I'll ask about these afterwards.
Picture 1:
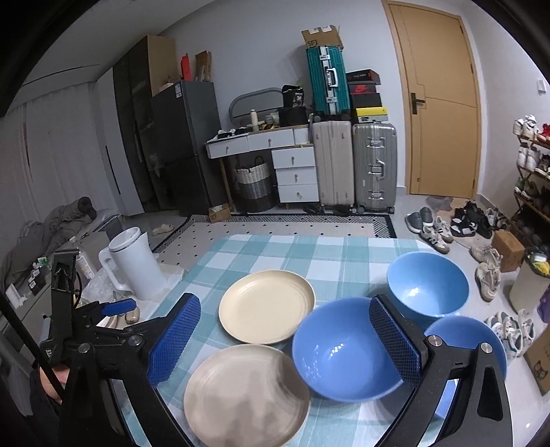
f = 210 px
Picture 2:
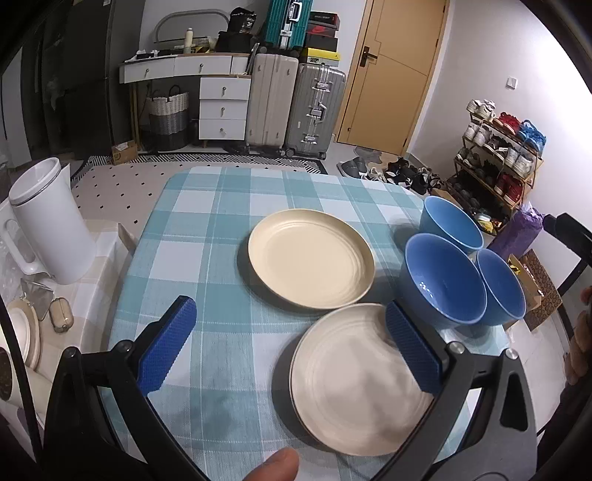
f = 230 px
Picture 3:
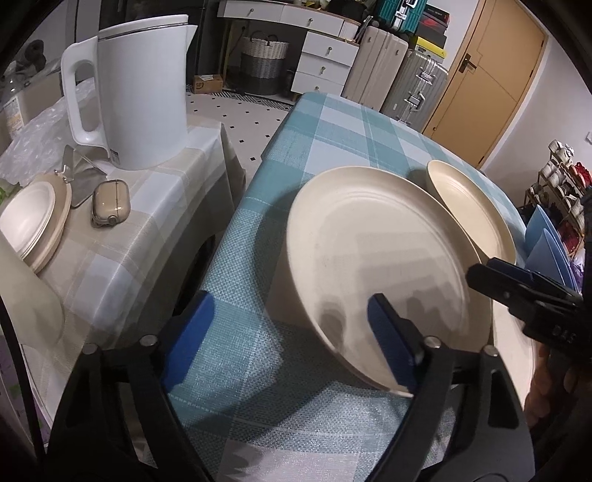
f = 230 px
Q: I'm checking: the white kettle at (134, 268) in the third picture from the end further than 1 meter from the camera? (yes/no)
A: no
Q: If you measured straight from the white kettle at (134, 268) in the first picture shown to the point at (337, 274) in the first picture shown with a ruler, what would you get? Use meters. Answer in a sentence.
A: Measured point to point, the white kettle at (134, 268) in the first picture shown and the point at (337, 274) in the first picture shown are 0.670 meters apart.
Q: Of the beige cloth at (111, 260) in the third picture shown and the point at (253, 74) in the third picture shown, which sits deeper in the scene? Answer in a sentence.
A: Ranking the beige cloth at (111, 260) in the third picture shown and the point at (253, 74) in the third picture shown by depth, the farther comes out as the point at (253, 74) in the third picture shown.
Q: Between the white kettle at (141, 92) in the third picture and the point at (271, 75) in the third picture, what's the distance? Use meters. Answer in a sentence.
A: The distance of the white kettle at (141, 92) in the third picture from the point at (271, 75) in the third picture is about 1.787 meters.
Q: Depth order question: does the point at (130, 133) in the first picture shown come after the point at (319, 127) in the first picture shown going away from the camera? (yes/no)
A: yes
